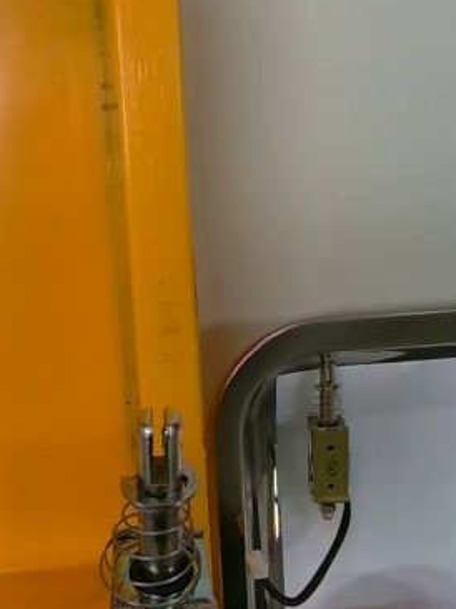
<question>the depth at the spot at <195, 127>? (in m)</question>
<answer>0.229</answer>
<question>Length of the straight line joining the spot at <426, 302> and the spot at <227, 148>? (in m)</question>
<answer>0.094</answer>
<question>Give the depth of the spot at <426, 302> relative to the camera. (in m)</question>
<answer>0.253</answer>
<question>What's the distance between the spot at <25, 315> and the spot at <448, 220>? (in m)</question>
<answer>0.158</answer>
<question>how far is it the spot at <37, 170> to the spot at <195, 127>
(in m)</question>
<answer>0.056</answer>
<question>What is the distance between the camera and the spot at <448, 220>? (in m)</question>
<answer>0.248</answer>
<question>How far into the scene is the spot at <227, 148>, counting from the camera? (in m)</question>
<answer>0.231</answer>
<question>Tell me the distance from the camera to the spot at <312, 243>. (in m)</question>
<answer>0.242</answer>
